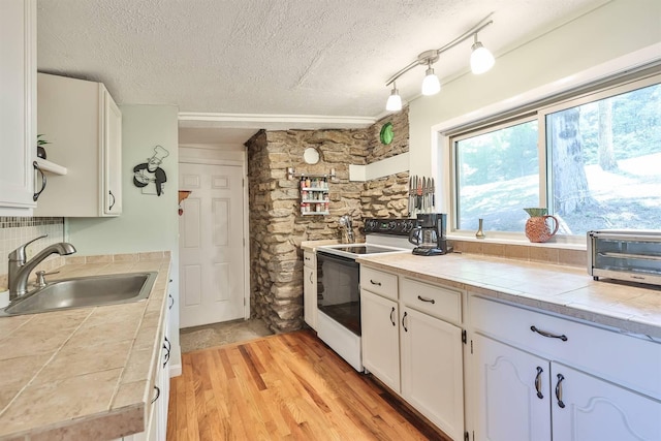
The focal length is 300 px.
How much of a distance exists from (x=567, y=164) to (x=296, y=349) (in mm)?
2434

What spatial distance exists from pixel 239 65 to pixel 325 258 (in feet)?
5.17

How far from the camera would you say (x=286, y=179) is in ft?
9.98

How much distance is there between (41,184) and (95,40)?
0.81 m

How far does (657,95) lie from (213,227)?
145 inches

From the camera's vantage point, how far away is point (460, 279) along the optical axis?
1.40 metres

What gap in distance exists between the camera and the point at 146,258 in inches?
90.4

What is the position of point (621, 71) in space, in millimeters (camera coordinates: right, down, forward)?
(1362, -697, 1403)

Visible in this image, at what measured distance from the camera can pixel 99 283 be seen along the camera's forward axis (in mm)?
1646

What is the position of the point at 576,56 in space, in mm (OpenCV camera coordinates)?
(1263, -842, 1536)

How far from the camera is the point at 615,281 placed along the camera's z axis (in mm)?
1262

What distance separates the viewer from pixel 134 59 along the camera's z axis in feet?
5.69

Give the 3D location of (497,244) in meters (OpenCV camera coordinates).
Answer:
(1.09, 0.16, 1.96)

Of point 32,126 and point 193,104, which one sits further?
point 193,104

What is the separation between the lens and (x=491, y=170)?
216cm

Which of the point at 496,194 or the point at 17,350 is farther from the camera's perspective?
the point at 496,194

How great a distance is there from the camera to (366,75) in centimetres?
207

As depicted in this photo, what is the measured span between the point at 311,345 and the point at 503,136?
7.64 feet

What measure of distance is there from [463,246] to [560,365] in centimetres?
118

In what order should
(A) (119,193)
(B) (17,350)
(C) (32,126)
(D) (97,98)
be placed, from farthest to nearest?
(A) (119,193)
(D) (97,98)
(C) (32,126)
(B) (17,350)

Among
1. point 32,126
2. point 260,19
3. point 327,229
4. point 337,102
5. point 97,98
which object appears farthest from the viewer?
point 327,229

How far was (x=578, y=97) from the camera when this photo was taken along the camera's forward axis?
5.31ft
